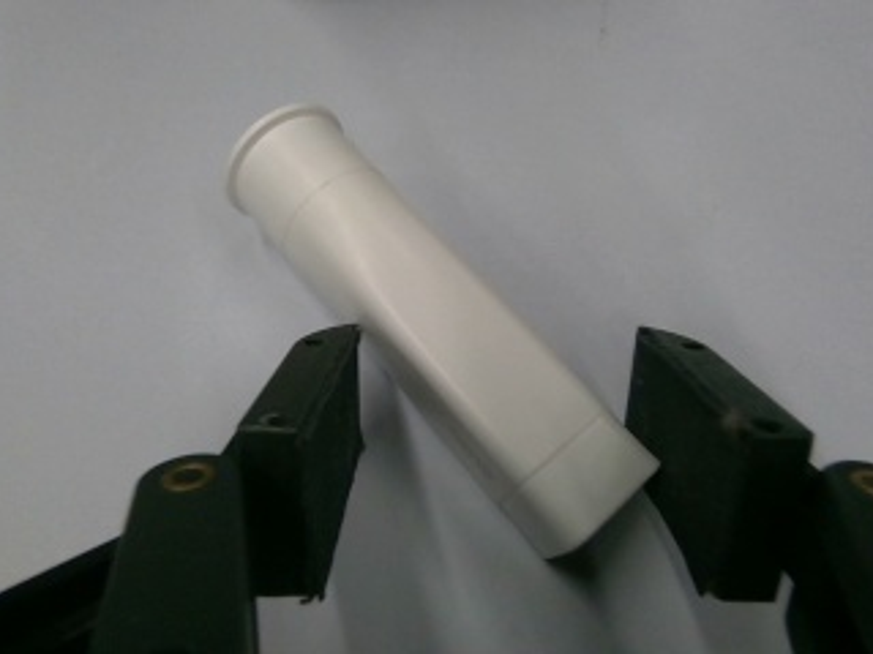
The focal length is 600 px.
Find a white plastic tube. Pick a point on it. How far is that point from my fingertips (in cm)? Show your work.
Where the fingertips would meet: pixel (482, 361), depth ≈ 11.2 cm
White plastic tube: pixel (555, 459), depth ≈ 8.0 cm
Forward = object depth − fingertip depth = 8.0 − 11.2 = -3.2 cm
Right of the fingertips ≈ 0.7 cm
Down from the fingertips ≈ 1.1 cm
Distance = √(forward² + right² + down²) = √((-3.2)² + 0.7² + 1.1²) = 3.5 cm
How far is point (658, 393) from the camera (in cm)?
8.5
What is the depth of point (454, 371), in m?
0.083
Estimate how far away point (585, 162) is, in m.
0.137
